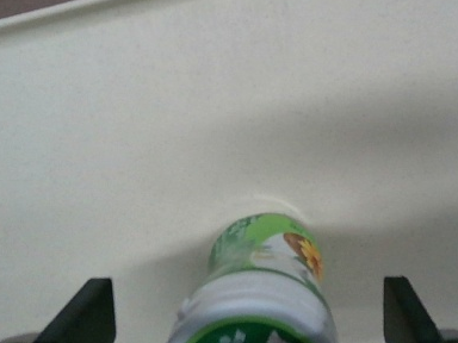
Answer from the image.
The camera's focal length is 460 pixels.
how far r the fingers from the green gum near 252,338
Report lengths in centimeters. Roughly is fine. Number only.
3
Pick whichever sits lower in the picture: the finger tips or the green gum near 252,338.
the green gum near 252,338
